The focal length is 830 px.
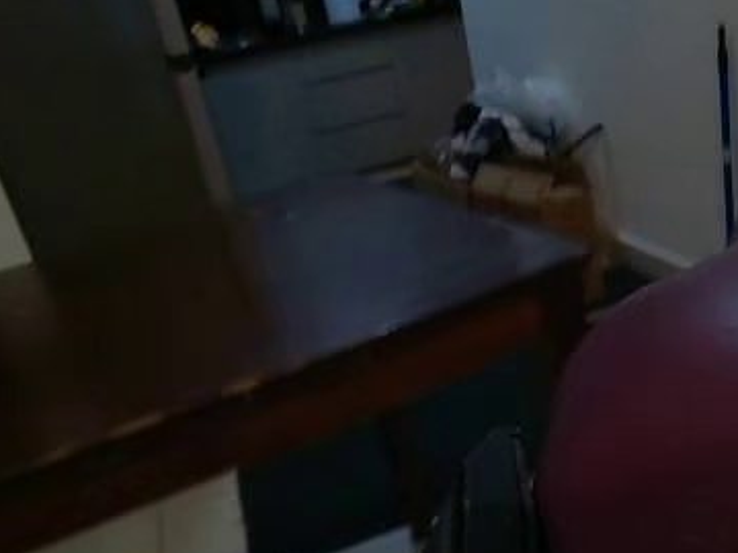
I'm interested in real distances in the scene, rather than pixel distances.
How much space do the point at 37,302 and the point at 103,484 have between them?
43.4 centimetres

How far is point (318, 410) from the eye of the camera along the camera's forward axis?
24.75 inches

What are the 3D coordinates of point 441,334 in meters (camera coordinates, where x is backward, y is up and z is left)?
(-0.654, -0.047, -0.059)

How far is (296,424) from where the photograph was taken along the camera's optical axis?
2.050 ft

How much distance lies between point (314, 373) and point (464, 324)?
0.423 ft

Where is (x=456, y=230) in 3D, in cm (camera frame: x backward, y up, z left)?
(-84.1, 4.6, -8.9)

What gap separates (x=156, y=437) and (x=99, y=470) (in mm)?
43

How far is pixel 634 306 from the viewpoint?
8.8 cm

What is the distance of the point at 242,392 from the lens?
60.0 centimetres

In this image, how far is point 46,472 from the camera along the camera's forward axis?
0.564m

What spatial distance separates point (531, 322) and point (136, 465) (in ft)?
1.076

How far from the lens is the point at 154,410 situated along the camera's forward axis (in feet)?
1.951

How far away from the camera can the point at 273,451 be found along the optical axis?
62.7 centimetres

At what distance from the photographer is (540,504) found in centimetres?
8.0

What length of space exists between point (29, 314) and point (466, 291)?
0.514 m

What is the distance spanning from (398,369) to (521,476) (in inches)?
22.10

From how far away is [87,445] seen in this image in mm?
571

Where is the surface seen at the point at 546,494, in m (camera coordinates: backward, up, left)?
(-0.080, -0.022, -0.018)
